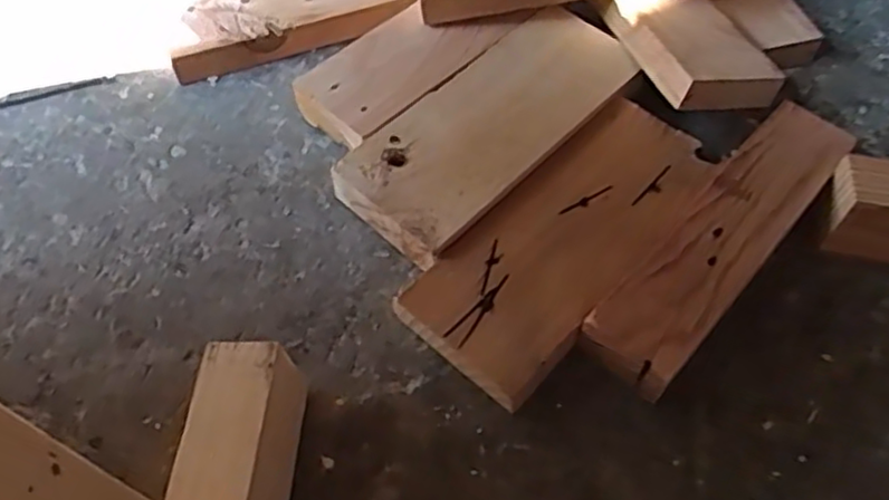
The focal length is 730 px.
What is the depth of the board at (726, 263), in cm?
40.4
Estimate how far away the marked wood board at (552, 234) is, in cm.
40.9
